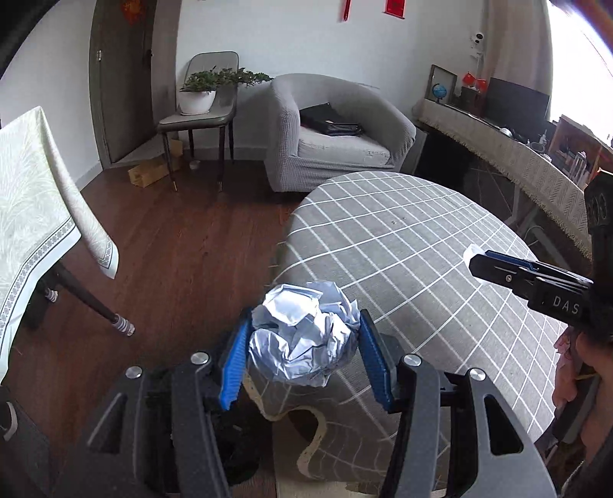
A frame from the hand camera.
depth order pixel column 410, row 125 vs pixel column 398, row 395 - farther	pixel column 410, row 125
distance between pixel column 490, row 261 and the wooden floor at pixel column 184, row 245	102 centimeters
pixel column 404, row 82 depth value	121 centimeters
